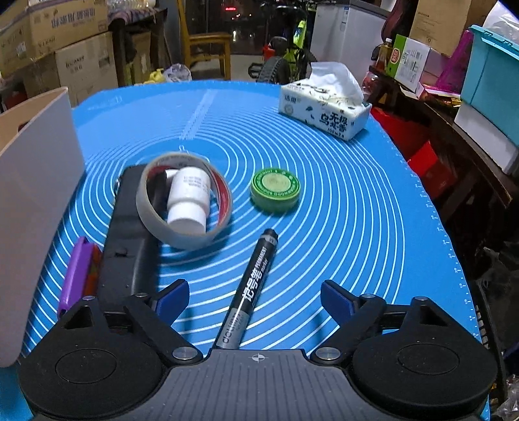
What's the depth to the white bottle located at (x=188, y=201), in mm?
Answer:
191 mm
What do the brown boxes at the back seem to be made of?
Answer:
They seem to be made of cardboard.
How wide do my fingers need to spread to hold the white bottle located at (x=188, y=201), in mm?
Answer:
35 mm
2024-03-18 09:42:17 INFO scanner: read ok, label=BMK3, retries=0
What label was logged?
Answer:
The logged label is BMK3.
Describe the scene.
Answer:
A blue striped tabletop holds several small items, including a slim black stick, a round green object, a white cylinder inside a grey ring and a purple object. A tissue box sits near the far edge, with cardboard boxes and a wooden chair in the background. Black gripper parts show at the bottom of the view.
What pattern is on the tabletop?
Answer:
It has thin, light stripes running across it.
